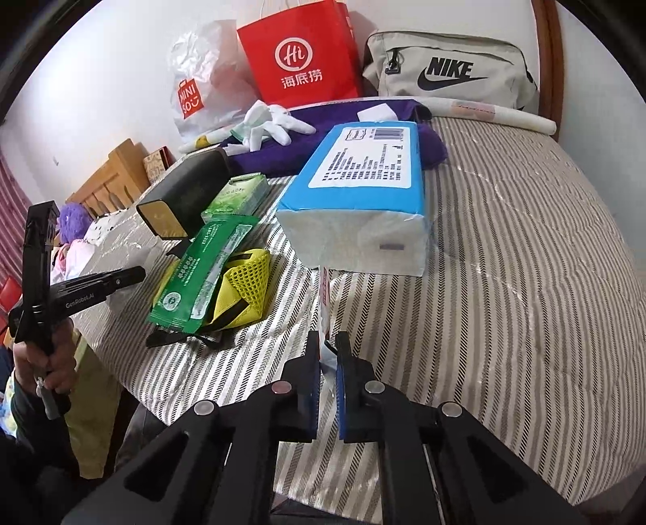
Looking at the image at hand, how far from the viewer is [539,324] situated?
11.9 centimetres

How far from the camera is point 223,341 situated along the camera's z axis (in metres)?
0.165

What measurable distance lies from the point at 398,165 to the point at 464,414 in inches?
5.73

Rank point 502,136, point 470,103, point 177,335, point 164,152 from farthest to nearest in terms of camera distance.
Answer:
1. point 164,152
2. point 470,103
3. point 502,136
4. point 177,335

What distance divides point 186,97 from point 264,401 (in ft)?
2.233

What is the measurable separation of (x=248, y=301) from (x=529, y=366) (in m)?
0.189

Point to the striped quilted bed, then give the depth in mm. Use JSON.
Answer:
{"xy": [525, 263], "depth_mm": 147}

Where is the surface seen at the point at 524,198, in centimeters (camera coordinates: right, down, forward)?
(20.6, -8.0, 19.1)

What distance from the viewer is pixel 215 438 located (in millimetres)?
53

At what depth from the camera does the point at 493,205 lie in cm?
19.3

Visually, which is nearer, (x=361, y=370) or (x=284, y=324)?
(x=361, y=370)

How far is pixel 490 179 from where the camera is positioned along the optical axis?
0.219 meters

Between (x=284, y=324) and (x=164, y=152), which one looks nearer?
(x=284, y=324)

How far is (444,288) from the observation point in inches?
6.02

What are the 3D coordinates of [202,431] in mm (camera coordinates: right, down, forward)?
(-34, 42, 51)

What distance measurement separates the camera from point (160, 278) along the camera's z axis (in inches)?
9.09

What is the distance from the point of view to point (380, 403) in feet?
0.219

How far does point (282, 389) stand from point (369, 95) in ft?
1.940
